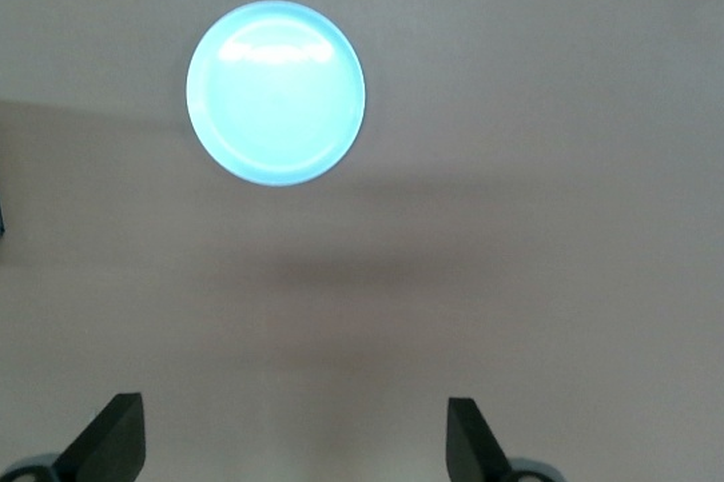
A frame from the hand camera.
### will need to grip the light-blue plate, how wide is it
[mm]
186 mm wide.

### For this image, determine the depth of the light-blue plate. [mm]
I'd say 547 mm.

